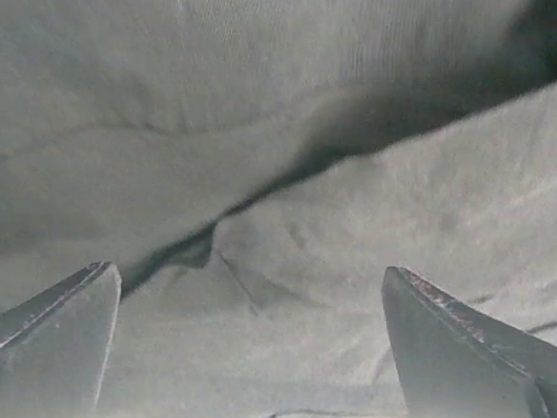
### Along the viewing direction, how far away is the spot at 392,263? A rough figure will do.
8 in

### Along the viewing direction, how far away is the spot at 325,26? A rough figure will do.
6 in

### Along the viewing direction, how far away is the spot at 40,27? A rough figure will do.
5 in

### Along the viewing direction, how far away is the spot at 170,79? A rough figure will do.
6 in

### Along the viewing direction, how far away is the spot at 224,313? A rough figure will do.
8 in

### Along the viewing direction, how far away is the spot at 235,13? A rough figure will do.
5 in

